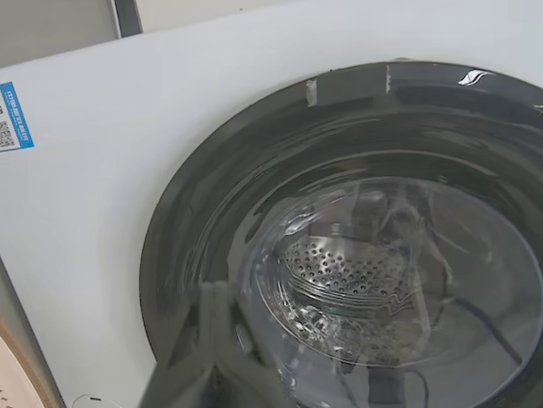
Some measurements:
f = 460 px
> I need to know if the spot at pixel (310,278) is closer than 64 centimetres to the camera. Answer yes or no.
yes
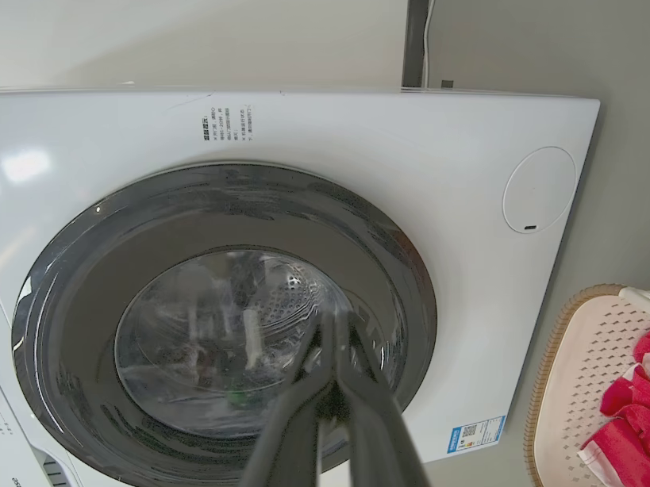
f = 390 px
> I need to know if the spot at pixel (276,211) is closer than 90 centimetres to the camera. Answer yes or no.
yes
